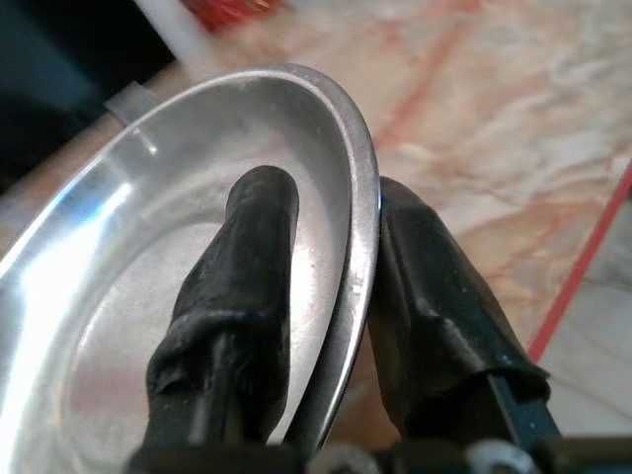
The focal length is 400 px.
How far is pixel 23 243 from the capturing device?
189mm

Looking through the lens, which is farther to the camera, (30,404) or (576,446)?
(30,404)

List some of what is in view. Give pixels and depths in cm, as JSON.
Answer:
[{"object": "plate", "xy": [118, 296], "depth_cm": 18.1}]

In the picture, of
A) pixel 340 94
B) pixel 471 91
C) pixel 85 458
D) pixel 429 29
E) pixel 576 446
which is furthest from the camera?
pixel 429 29

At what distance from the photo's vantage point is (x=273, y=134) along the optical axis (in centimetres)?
15.2

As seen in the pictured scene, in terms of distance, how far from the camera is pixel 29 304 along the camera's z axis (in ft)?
0.60

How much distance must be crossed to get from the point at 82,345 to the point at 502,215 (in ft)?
0.63

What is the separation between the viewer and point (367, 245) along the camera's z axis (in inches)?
2.78

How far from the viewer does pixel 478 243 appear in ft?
0.54

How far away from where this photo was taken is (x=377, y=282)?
69 millimetres

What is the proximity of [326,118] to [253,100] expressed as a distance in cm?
5.1

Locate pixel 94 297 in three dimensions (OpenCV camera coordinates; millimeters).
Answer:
(-104, 31, 185)

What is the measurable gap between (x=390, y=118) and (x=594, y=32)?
4.90 inches

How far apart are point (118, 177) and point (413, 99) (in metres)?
0.20

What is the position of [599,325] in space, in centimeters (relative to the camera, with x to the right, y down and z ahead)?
(60.9, 20.3, 85.1)

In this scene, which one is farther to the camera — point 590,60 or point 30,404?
point 590,60

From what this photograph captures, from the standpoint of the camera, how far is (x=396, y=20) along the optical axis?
0.41 metres

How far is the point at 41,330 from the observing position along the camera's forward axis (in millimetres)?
179
